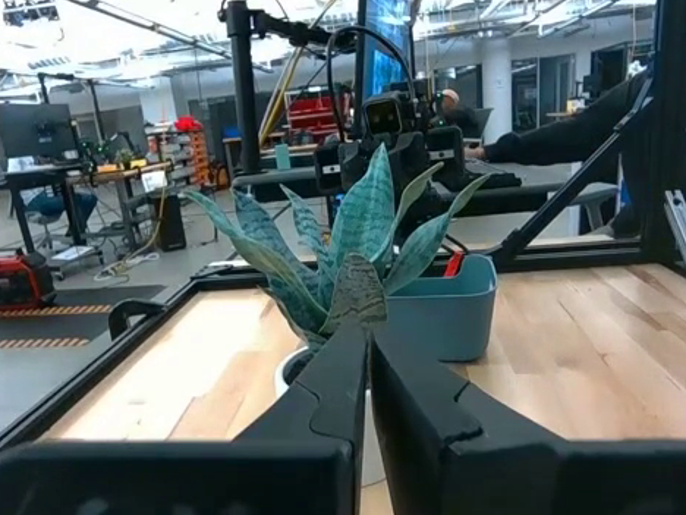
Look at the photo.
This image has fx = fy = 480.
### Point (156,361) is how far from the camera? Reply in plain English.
Estimated at 0.442 m.

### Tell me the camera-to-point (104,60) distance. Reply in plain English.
Roughly 3.853 m from the viewpoint.

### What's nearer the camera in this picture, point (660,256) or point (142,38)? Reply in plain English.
I'd say point (660,256).

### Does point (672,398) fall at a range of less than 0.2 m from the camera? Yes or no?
No

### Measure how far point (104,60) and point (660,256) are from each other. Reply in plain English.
About 4.372 m, straight-line.

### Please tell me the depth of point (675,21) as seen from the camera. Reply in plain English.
Its depth is about 0.578 m.

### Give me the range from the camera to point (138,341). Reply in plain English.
I'd say 0.478 m.

